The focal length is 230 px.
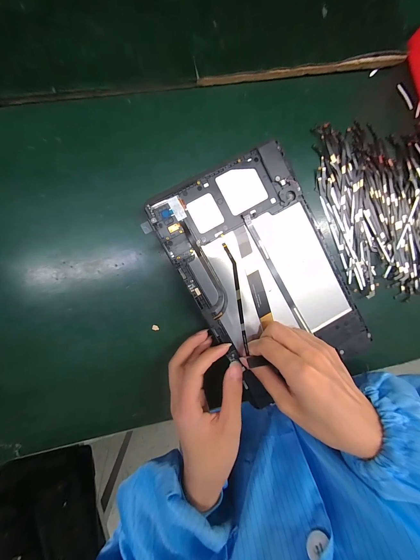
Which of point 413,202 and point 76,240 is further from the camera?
point 413,202

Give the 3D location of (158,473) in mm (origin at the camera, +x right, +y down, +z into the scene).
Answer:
(-52, 198, 235)

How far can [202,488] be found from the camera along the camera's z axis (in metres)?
0.212

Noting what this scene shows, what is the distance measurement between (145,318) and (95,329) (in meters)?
0.054

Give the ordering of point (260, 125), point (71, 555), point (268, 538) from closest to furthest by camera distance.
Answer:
point (268, 538) < point (260, 125) < point (71, 555)

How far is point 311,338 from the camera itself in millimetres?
220

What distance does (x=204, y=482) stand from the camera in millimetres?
211

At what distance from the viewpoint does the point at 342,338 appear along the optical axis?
24.7 centimetres

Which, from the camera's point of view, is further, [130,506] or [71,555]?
[71,555]

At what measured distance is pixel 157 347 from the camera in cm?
25.6

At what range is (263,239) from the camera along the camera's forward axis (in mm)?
234

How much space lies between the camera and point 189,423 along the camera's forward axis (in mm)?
201

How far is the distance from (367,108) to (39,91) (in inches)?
13.85

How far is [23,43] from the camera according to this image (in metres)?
0.217

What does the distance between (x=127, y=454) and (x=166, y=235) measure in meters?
0.819

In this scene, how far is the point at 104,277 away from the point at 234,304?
140 millimetres

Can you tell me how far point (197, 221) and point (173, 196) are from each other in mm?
33

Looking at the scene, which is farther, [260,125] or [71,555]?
[71,555]

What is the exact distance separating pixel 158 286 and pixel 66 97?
0.665 feet

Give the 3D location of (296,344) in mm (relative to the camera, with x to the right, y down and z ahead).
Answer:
(76, 57, 203)

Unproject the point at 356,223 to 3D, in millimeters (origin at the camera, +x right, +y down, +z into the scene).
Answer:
(171, -66, 268)

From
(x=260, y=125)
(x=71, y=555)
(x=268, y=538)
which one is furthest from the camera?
(x=71, y=555)

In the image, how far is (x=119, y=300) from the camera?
24.8 centimetres
